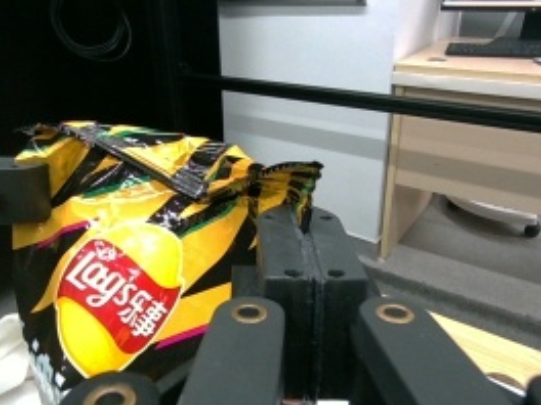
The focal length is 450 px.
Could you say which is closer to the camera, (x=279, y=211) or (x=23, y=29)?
(x=279, y=211)

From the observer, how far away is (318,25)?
1488 mm

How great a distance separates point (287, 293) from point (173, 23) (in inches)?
61.41

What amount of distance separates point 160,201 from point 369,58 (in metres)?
1.405

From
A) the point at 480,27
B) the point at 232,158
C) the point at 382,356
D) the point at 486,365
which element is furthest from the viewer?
the point at 480,27

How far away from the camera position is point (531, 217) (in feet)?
5.925

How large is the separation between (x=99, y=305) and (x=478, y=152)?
1455 millimetres

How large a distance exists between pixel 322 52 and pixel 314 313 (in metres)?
1.541

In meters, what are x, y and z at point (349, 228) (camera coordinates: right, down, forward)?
(0.307, 0.101, 1.756)

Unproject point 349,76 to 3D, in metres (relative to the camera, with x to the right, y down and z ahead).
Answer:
(0.262, -0.420, 1.505)

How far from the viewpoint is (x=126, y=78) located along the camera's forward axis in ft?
5.138

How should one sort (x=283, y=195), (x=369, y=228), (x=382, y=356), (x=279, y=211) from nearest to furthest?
1. (x=382, y=356)
2. (x=279, y=211)
3. (x=283, y=195)
4. (x=369, y=228)

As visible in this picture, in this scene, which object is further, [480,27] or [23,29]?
[480,27]

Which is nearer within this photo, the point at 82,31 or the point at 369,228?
the point at 82,31

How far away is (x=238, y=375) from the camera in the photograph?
0.056 m

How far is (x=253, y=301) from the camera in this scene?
0.074 meters

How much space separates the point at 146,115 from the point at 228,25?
1.502 ft

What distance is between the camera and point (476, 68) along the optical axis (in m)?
1.321

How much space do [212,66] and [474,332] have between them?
47.56 inches

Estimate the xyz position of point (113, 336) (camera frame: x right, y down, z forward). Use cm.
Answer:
(-5.3, 4.5, 14.7)

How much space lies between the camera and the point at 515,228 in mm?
1892

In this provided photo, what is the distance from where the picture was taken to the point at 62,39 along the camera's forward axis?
1.382 metres

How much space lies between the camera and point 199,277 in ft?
0.489
